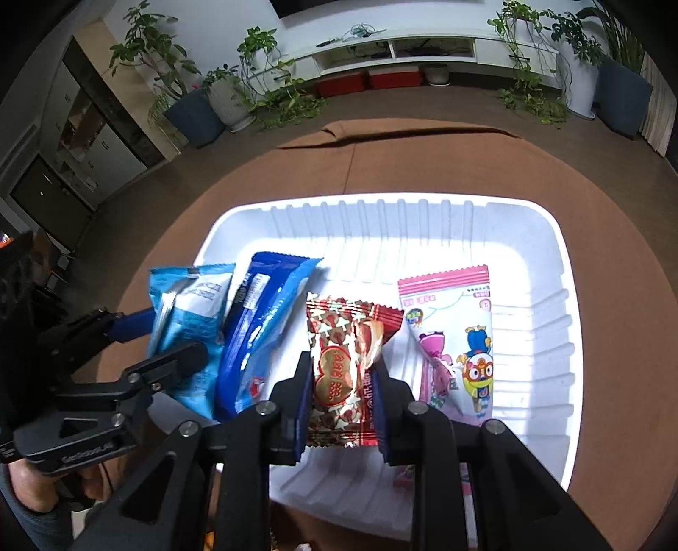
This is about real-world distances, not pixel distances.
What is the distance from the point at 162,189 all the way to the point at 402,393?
7.809ft

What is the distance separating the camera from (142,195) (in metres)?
1.908

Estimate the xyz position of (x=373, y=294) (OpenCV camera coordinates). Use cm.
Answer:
(2.2, 0.1, 16.6)

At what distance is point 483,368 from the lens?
10.3cm

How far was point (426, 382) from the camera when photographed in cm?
12.6

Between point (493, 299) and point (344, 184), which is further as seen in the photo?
point (344, 184)

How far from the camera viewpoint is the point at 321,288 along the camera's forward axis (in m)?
0.181

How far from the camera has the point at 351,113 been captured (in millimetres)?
1230

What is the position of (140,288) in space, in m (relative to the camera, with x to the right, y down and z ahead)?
(-0.275, -0.007, 0.285)

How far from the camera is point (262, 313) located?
0.530 ft

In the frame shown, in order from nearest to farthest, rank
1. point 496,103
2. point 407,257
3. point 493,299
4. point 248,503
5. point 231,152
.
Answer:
point 248,503 → point 493,299 → point 407,257 → point 496,103 → point 231,152

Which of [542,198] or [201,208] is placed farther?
[201,208]

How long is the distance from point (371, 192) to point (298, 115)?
1628 millimetres

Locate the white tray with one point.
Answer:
(564,297)

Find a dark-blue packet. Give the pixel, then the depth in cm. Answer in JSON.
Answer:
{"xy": [259, 331], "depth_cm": 15.6}

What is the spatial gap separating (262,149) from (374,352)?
5.160 feet

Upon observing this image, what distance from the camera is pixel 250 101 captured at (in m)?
1.413

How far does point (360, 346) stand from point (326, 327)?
17 mm

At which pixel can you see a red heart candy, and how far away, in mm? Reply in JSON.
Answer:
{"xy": [343, 373], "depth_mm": 104}

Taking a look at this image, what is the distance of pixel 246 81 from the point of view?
1.258m
